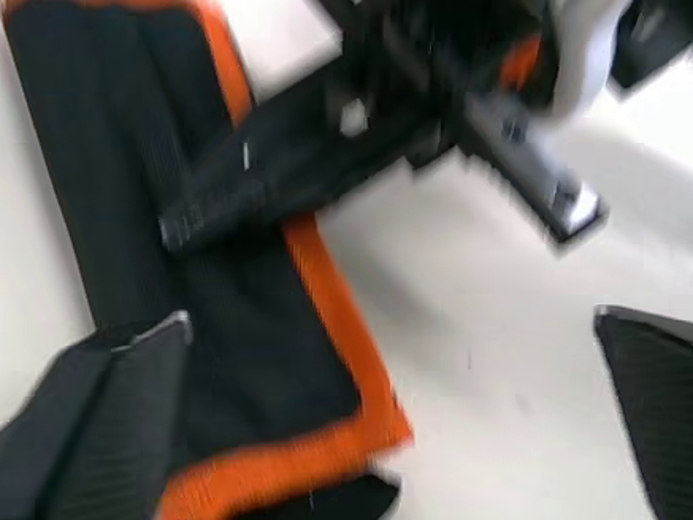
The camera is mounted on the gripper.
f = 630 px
[request] The surface at x=338, y=19 to the surface at x=446, y=316, how far?
[reply] roughly 0.095 metres
[request] Tell me: the surface at x=338, y=19 or the surface at x=673, y=243, which is nearer the camera?
[reply] the surface at x=338, y=19
[request] Which is at less depth: the surface at x=446, y=316 or the surface at x=641, y=268?
[reply] the surface at x=446, y=316
[request] Identify whichever of the surface at x=341, y=195 and the surface at x=43, y=314 lies farther from the camera.
[reply] the surface at x=341, y=195
[request] Please give distance of the surface at x=641, y=268 from the surface at x=341, y=195.
[reply] roughly 0.149 metres
[request] Say the depth of the surface at x=336, y=352.
[reply] roughly 0.165 metres
